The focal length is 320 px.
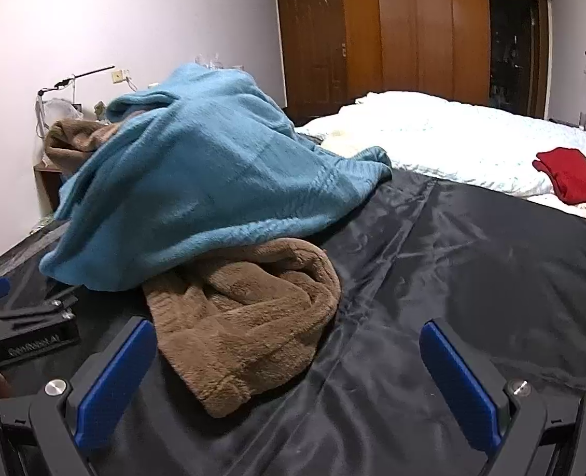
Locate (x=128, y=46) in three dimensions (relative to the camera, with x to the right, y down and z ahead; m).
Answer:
(-1.006, -1.164, 1.513)

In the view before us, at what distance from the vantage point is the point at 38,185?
3.775 feet

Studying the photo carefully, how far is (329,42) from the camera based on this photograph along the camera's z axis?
119.60 inches

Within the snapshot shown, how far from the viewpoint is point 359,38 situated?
8.641 ft

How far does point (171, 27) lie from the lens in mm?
1785

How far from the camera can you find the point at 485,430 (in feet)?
0.190

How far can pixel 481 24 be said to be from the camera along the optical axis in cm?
212.1

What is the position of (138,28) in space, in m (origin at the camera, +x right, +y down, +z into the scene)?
(-0.975, -1.320, 1.527)

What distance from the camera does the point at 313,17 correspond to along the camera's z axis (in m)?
2.914

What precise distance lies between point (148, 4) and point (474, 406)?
2.372m

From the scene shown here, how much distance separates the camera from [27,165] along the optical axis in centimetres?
107.8

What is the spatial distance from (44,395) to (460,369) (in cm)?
11.2

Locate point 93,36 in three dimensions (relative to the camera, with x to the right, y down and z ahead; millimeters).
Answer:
(-1107, -1113, 1258)

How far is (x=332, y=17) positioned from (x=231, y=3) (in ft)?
3.775

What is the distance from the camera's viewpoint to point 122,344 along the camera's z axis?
0.085m

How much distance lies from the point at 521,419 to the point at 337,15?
3674mm
